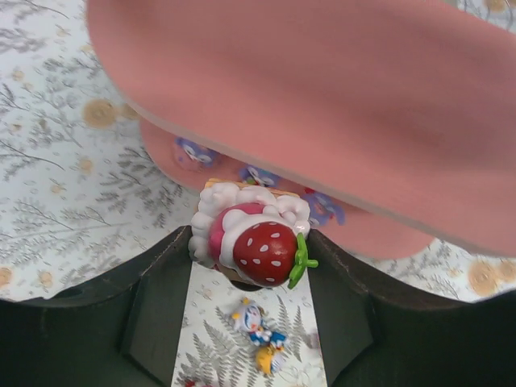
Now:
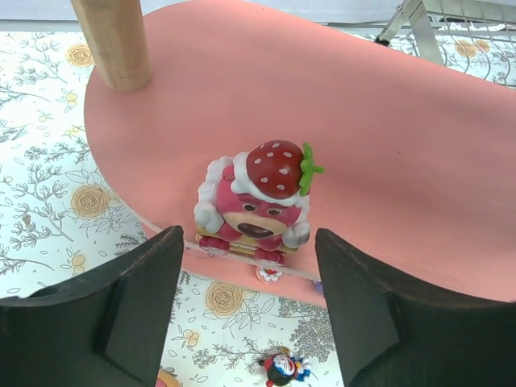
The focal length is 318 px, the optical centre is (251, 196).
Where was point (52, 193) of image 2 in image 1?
[66, 103]
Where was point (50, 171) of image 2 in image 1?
[65, 83]
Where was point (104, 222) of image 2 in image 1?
[110, 134]
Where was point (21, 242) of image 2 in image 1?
[37, 142]
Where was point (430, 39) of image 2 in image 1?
out of view
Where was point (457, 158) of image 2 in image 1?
[423, 84]
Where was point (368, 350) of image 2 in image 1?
on the gripper
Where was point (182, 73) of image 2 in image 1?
out of view
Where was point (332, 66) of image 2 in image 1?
out of view
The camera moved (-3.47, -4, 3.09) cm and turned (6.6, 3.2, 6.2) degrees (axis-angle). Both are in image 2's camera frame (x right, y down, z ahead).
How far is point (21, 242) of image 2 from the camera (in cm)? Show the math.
Match in image 1: (37, 142)
Lens distortion: small
Corrected for the turn = (37, 142) rotated by (-6.6, -3.2, -6.2) degrees = (9, 203)
Disparity in y = 203 - 242 = -39 px
Pixels from centre = 203 - 196 = 7 px
Depth = (focal length * move down - pixels from centre * move ahead) / disparity = (318 * (-4) - 7 * 3.09) / (-39) = (-1272 - 21.63) / (-39) = -1293.63 / (-39) = 33.2 cm
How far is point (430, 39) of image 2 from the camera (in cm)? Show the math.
Match in image 1: out of view, so can't triangulate
Depth by eye: about 42.9 cm
